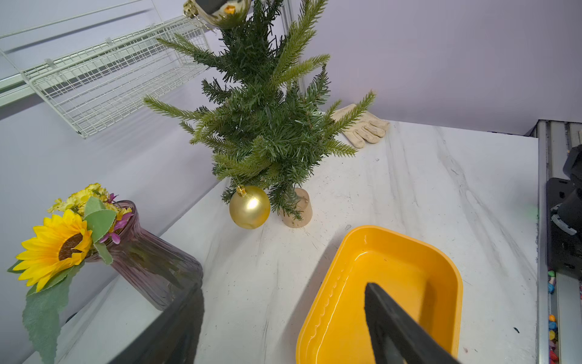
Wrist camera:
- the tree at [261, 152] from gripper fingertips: 20.0 centimetres
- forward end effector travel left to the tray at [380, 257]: 21.7 centimetres
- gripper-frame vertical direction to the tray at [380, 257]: Down
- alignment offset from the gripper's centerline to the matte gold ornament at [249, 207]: 4.8 centimetres to the left / 6.4 centimetres down
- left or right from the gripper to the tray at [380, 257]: Right
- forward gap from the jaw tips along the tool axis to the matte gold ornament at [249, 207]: 16.1 centimetres
